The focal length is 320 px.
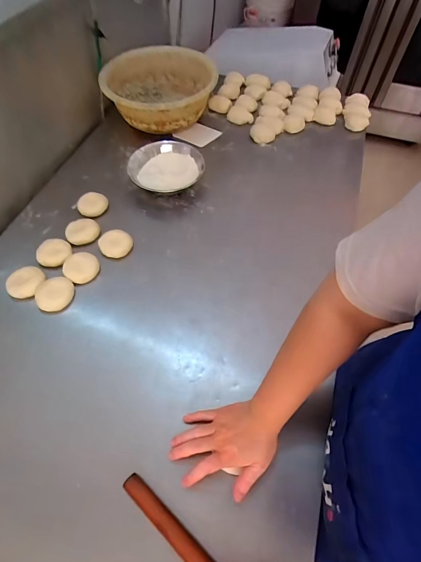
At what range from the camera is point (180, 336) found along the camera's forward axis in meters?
0.633

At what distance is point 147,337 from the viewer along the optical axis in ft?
2.078

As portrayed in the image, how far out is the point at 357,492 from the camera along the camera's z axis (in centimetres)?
34.6

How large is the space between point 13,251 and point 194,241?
1.352 feet

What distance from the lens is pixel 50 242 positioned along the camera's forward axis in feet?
2.342

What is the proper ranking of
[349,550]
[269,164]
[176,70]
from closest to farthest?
[349,550], [269,164], [176,70]

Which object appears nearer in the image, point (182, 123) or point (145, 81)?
point (182, 123)

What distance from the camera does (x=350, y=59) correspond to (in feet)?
5.453

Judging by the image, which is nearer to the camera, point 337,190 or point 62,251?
point 62,251

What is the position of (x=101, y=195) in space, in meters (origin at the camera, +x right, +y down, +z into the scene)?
(-0.269, -0.210, 0.797)

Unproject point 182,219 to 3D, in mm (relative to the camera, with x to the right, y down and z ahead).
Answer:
(-69, -153, 803)

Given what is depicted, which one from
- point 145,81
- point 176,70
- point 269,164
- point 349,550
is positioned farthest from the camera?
point 145,81

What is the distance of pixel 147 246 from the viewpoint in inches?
29.49

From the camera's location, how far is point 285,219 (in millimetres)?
1054

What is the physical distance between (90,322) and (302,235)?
0.766 meters

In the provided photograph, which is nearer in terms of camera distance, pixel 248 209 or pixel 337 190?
pixel 248 209

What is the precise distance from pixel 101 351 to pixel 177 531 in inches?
12.46

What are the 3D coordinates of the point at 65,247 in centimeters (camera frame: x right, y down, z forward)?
(-31.9, -7.4, 71.2)

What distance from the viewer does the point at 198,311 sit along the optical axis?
669 mm

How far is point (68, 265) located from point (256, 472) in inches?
20.84

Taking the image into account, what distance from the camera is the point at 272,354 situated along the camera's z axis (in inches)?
23.82

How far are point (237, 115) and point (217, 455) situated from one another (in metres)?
0.941

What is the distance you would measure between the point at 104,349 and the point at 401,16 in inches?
81.00
